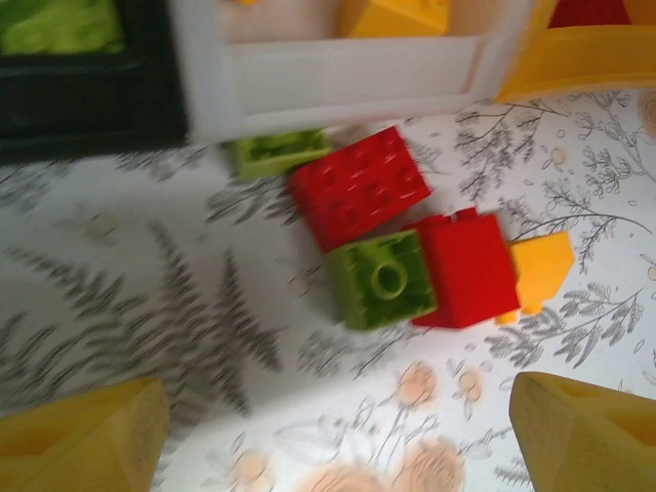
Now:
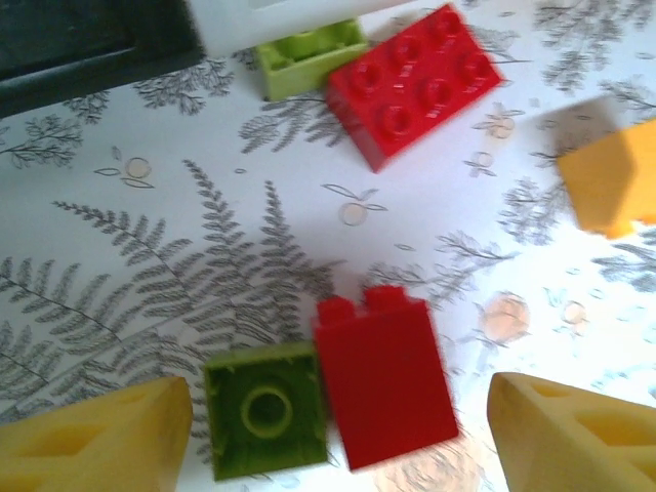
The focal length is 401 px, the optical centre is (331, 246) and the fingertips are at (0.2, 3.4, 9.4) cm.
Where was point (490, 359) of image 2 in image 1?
[401, 420]
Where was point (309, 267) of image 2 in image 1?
[254, 331]
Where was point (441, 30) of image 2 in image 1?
[388, 147]
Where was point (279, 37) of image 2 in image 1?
[260, 136]
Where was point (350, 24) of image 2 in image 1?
[317, 133]
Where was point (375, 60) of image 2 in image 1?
[335, 165]
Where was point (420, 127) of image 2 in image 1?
[365, 223]
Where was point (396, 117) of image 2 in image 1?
[347, 213]
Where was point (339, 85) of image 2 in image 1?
[304, 180]
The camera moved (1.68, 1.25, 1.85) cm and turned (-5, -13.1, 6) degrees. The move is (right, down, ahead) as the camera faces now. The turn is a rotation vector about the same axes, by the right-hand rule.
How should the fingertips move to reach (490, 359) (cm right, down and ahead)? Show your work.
Same point in image 1: (401, 420)
Lens distortion: small
With the camera's turn undone = (401, 420) rotated by (5, 13.1, -6) degrees = (514, 377)
Shift in x = 514 − 490 = 24 px
Pixels from centre = 514 − 331 = 183 px
Depth = (focal length × move right − pixels from centre × move ahead) / shift = (401 × 1.68 − 183 × 1.85) / 24 = (673.68 − 338.55) / 24 = 335.13 / 24 = 14.0 cm
Right of the camera = (x − centre x) × depth / focal length = (490 − 331) × 14.0 / 401 = 5.6 cm
Down from the camera = (y − centre y) × depth / focal length = (359 − 246) × 14.0 / 401 = 3.9 cm
Offset = (right, down, depth) − fingertips = (5.6, 3.9, 14.0) − (0.2, 3.4, 9.4) = (5.4, 0.5, 4.6) cm
If I closed now, would that point be between the fingertips? no
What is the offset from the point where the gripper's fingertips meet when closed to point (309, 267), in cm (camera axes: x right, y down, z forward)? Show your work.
Same point in image 1: (254, 331)
Lens distortion: small
With the camera's turn undone = (254, 331) rotated by (5, 13.1, -6) degrees = (354, 297)
Shift in x = 354 − 309 = 45 px
Pixels from centre = 354 − 331 = 23 px
Depth = (focal length × move right − pixels from centre × move ahead) / shift = (401 × 1.68 − 23 × 1.85) / 45 = (673.68 − 42.55) / 45 = 631.13 / 45 = 14.0 cm
Right of the camera = (x − centre x) × depth / focal length = (309 − 331) × 14.0 / 401 = -0.8 cm
Down from the camera = (y − centre y) × depth / focal length = (267 − 246) × 14.0 / 401 = 0.7 cm
Offset = (right, down, depth) − fingertips = (-0.8, 0.7, 14.0) − (0.2, 3.4, 9.4) = (-1.0, -2.7, 4.6) cm
If I closed now, would that point be between the fingertips? no
